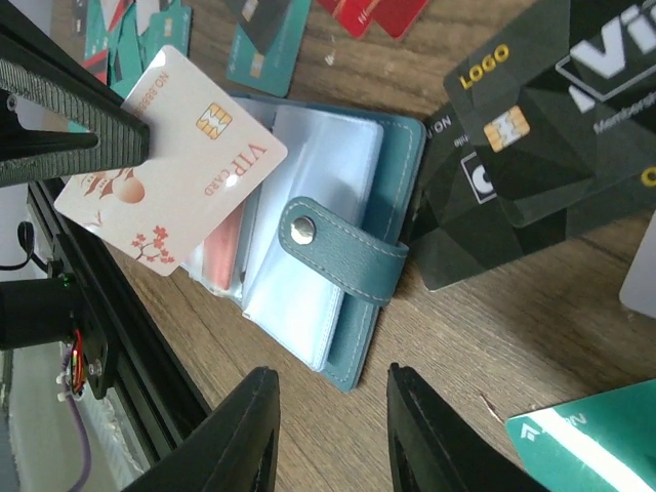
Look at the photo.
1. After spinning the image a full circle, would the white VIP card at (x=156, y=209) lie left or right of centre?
left
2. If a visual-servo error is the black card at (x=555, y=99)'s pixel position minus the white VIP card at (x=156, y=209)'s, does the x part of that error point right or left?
right
